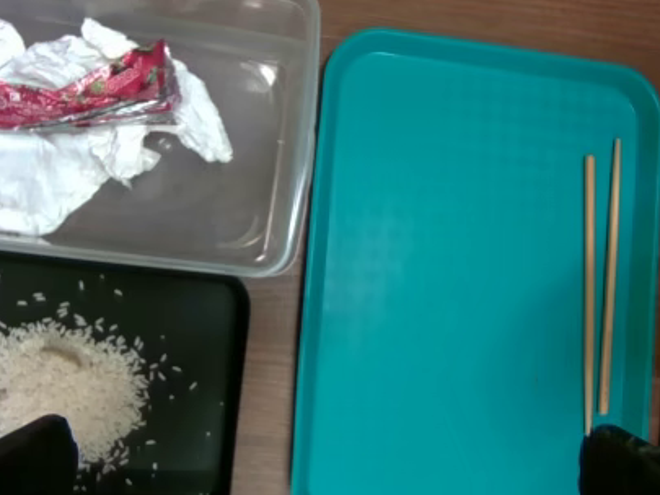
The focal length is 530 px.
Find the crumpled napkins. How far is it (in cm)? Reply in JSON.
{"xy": [20, 176], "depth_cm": 37.4}
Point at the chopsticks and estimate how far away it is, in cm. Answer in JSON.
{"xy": [610, 274], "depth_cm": 46.2}
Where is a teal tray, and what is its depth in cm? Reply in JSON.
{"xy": [462, 290], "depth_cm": 44.4}
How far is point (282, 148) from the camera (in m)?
0.421
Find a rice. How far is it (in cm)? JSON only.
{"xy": [52, 389], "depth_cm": 38.8}
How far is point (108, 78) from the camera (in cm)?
36.5
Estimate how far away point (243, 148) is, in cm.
41.8
